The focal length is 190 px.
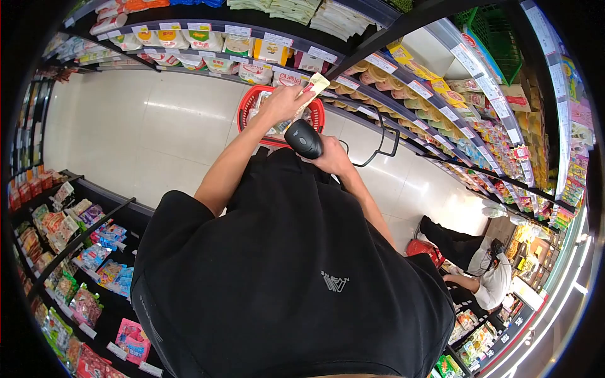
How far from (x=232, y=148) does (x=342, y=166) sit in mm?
240

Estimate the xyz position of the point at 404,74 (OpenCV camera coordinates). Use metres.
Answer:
(0.294, -0.347, 0.441)

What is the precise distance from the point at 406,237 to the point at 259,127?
1.95 meters

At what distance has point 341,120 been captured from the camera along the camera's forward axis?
1331 mm

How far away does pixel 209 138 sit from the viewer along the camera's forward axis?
4.131ft

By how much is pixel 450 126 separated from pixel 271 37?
82.4 centimetres

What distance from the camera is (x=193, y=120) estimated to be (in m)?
1.09

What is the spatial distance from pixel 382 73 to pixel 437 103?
219mm

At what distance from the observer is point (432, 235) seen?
158.4 cm

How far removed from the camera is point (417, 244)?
1.70m

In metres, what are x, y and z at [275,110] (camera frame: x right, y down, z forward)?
(-0.062, -0.171, 0.375)

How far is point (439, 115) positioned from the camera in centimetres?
62.2

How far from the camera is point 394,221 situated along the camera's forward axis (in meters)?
1.74

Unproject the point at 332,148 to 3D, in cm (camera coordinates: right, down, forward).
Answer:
(6.0, -9.5, 41.4)

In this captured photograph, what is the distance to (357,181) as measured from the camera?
42.5 centimetres

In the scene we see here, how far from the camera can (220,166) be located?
0.37 m
